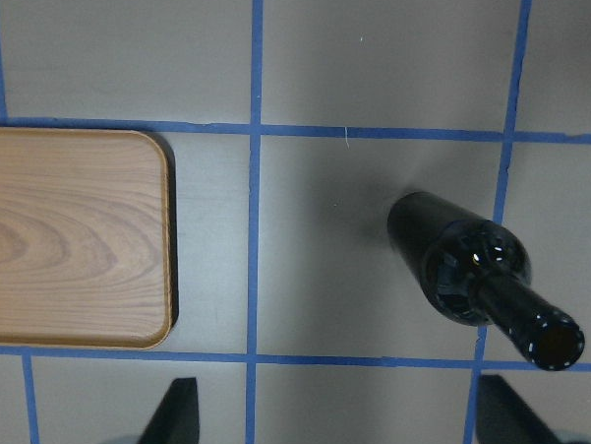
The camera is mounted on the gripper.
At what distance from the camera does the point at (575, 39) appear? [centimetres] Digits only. 41.4
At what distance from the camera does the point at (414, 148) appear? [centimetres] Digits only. 43.8
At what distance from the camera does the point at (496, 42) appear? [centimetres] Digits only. 41.6
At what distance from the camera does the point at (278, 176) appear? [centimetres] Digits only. 44.6
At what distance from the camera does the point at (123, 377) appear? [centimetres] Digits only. 49.5
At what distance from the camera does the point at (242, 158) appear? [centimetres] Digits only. 44.3
